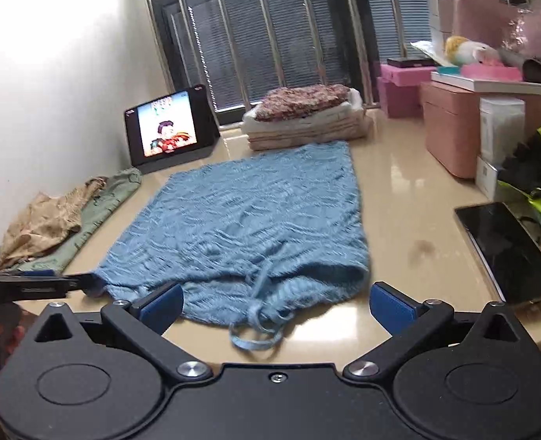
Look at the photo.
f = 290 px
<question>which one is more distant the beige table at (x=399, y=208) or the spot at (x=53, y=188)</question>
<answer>The spot at (x=53, y=188)</answer>
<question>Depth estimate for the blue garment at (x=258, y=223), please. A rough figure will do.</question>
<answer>0.38 metres</answer>
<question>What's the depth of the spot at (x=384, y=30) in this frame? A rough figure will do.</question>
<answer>0.73 metres</answer>
